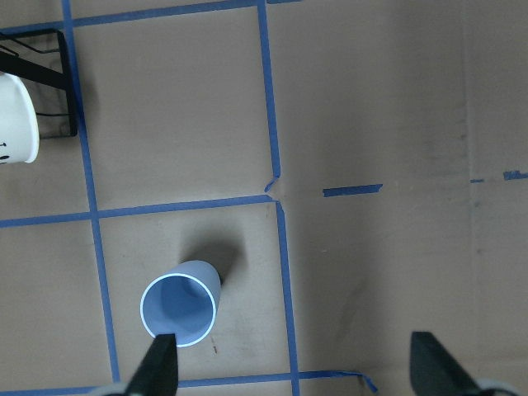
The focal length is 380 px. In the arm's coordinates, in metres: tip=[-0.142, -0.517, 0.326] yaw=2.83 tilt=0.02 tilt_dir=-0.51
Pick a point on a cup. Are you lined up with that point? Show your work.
Cup: at (19, 127)
Going straight down, the gripper lands at: (282, 218)
Error right in the image ≈ -0.260 m
Error up in the image ≈ 0.109 m
Image right, in the arm's axes = (cos(yaw), sin(yaw)) = (cos(2.83), sin(2.83)) = (-0.952, 0.307)
Image up, in the arm's axes = (-sin(yaw), cos(yaw)) = (-0.307, -0.952)
Move = error right × image right + error up × image up = -0.260 × (-0.952, 0.307) + 0.109 × (-0.307, -0.952) = (0.214, -0.184) m
New position = tip + move = (-0.142, -0.517) + (0.214, -0.184) = (0.072, -0.701) m
Distance to move = √(0.214² + (-0.184)²) = 0.282 m
Lined up (within 0.02 m)? 0.282 ≥ 0.02, so no
